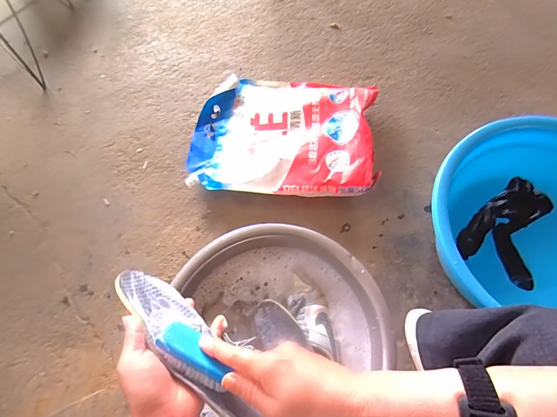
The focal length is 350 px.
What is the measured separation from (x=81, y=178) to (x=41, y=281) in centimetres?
27.0

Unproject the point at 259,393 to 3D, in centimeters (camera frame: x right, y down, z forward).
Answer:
(-1.6, 16.1, 30.0)

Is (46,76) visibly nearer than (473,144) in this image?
No

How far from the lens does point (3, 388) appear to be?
72.6cm

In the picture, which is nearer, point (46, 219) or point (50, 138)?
point (46, 219)

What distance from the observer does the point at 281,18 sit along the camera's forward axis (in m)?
1.112

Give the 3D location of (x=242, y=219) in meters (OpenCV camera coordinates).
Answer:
(-0.088, 0.027, 0.845)

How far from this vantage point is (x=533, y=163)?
74.6cm

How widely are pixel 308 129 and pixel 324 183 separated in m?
0.164

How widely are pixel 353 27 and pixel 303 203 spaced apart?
0.638 metres

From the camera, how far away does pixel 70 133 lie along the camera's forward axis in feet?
3.131

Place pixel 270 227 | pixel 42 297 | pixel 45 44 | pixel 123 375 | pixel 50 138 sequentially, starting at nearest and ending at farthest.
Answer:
pixel 123 375
pixel 270 227
pixel 42 297
pixel 50 138
pixel 45 44

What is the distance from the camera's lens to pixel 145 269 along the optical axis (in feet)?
2.621

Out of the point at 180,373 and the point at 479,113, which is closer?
the point at 180,373

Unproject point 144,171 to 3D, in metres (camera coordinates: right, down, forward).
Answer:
(-0.348, -0.096, 0.899)

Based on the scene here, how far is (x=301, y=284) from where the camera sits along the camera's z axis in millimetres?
699

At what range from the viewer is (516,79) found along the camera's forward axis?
1.031m

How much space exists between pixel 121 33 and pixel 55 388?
1007 mm

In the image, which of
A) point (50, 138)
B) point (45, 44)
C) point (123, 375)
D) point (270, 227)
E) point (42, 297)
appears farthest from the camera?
point (45, 44)

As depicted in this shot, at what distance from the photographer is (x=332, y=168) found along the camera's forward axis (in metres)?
0.804

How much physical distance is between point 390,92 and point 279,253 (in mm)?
608

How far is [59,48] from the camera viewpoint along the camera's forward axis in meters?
1.079

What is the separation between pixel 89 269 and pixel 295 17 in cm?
95.9
